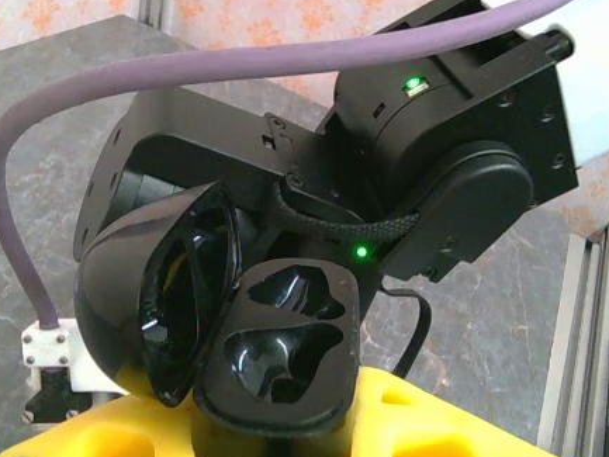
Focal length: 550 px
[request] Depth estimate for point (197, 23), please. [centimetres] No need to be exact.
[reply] 85
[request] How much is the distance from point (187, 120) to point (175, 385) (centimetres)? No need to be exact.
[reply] 12
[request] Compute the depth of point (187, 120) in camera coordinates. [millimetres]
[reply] 177
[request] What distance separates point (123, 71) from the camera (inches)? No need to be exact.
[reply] 5
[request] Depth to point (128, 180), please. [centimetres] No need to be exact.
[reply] 17
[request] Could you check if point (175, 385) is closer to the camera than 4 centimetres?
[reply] Nope
